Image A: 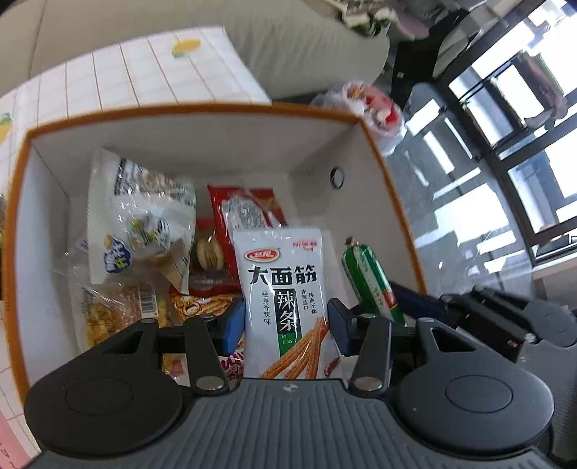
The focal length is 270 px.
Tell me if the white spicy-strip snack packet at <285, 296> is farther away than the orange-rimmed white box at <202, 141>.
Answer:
no
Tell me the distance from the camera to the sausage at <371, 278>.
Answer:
0.158 meters
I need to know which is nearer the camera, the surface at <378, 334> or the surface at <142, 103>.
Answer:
the surface at <378, 334>
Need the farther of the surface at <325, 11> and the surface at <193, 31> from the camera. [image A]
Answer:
the surface at <325, 11>
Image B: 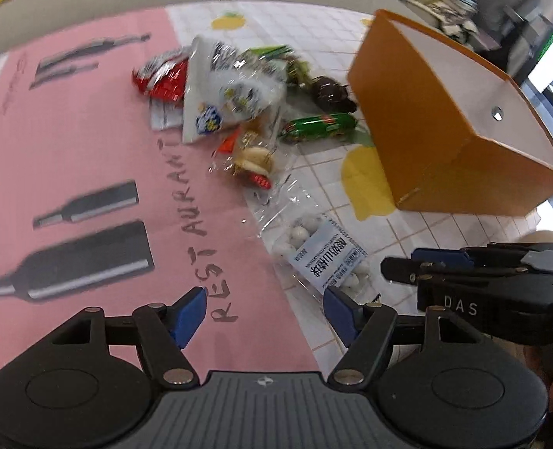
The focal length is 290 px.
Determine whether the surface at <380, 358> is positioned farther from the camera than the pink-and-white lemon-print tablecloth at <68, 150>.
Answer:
no
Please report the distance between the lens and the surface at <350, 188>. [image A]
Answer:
0.271 meters
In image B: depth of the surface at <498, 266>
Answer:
0.156 meters
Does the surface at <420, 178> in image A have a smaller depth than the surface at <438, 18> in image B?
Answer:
no
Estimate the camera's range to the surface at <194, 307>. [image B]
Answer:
0.119 meters
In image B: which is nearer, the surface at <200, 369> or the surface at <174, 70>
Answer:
the surface at <200, 369>
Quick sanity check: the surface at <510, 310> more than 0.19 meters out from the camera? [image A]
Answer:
no
